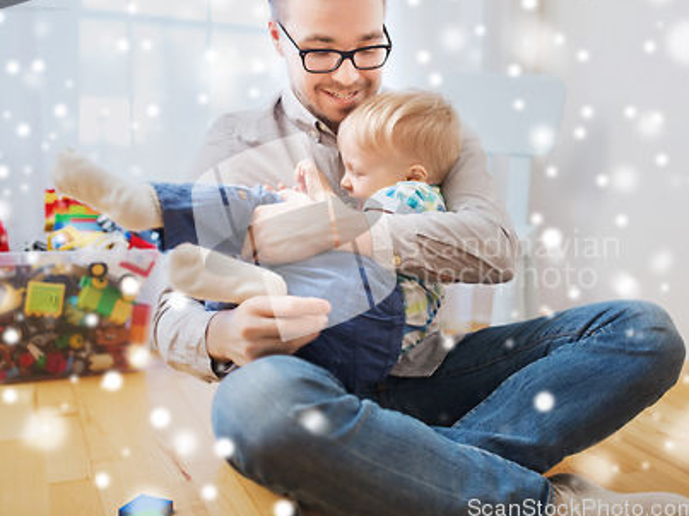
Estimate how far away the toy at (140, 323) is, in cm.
169.7
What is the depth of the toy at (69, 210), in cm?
176.4
